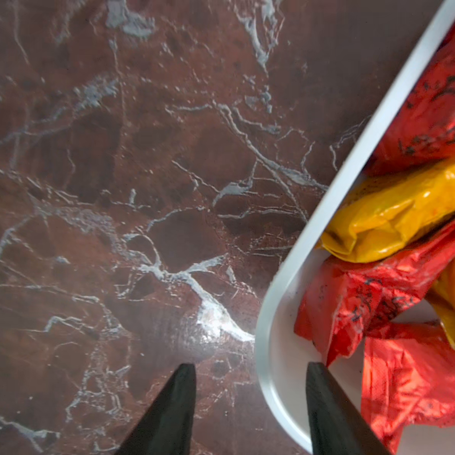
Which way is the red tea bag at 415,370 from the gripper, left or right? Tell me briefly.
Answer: The lateral correction needed for the red tea bag at 415,370 is to the right.
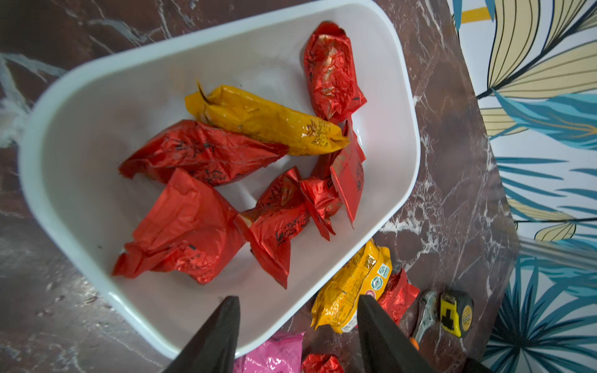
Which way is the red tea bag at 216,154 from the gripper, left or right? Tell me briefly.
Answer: The lateral correction needed for the red tea bag at 216,154 is to the left.
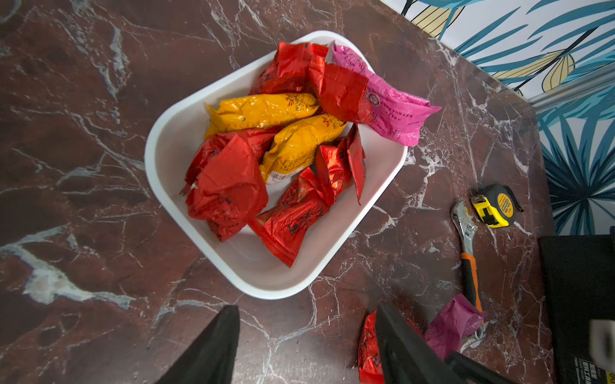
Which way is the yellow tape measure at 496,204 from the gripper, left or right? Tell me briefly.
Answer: The lateral correction needed for the yellow tape measure at 496,204 is to the right.
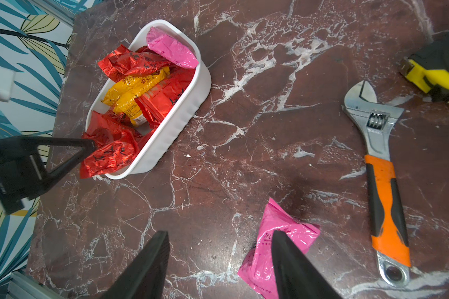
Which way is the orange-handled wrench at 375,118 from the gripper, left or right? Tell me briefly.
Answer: The lateral correction needed for the orange-handled wrench at 375,118 is to the right.
